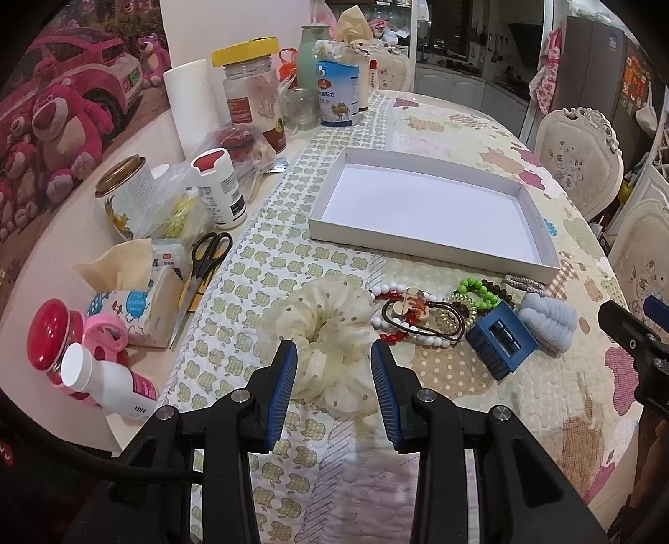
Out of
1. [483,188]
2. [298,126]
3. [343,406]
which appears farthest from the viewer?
[298,126]

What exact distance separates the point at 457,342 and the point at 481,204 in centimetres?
25.4

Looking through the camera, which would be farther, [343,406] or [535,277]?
[535,277]

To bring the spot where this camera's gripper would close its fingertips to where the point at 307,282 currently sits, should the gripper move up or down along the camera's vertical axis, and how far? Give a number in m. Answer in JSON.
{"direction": "up", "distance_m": 0.034}

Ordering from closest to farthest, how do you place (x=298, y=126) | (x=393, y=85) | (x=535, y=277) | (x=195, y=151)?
(x=535, y=277), (x=195, y=151), (x=298, y=126), (x=393, y=85)

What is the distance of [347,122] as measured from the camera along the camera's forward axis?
0.542 m

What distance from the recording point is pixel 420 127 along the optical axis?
555mm

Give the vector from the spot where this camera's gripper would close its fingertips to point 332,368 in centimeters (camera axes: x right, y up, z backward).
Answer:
(-0.2, -3.5, -6.6)

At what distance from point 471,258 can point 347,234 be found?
0.489 ft

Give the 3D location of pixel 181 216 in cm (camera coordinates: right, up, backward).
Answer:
(-20.8, 8.8, -29.6)

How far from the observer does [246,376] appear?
220 mm

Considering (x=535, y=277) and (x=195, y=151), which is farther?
(x=195, y=151)

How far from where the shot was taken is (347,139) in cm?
50.6

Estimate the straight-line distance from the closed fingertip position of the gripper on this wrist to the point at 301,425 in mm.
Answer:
113

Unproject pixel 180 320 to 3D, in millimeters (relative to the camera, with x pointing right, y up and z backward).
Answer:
(-177, -45, -254)

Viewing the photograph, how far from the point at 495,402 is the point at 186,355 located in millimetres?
315

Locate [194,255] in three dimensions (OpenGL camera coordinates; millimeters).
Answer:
(-189, 35, -307)

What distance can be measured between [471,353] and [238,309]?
9.70 inches

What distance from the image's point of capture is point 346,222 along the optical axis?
33.4 cm

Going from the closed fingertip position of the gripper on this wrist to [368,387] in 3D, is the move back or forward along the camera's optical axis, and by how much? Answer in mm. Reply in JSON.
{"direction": "forward", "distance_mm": 56}

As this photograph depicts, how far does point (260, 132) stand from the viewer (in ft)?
1.394

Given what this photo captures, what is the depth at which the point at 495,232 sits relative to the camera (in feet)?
1.049

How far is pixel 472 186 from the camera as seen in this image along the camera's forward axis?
388mm

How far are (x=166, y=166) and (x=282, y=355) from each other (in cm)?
38.0

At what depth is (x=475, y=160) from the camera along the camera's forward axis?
459 mm

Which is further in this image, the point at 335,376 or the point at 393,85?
the point at 393,85

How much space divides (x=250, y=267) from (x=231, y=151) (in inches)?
9.16
